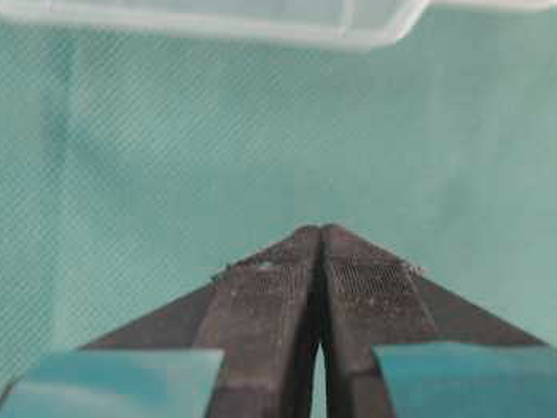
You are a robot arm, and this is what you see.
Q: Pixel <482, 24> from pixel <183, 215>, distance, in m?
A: Roughly 0.081 meters.
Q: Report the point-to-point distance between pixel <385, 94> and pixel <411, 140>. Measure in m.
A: Roughly 0.012 meters.
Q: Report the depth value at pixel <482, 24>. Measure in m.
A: Roughly 0.232 meters.
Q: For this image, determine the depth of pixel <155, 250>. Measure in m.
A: Roughly 0.223 meters.
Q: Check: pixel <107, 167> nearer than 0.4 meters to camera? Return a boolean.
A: True
